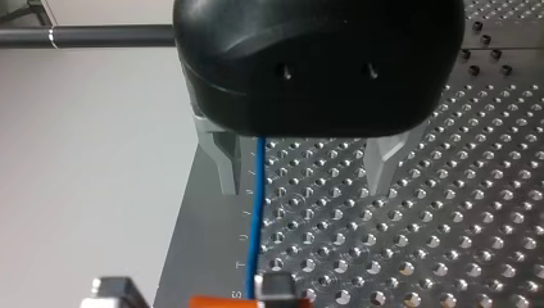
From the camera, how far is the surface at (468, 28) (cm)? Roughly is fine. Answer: ~44 centimetres.
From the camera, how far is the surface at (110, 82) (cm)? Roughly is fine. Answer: ~45 centimetres.
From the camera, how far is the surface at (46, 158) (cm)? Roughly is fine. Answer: ~35 centimetres.
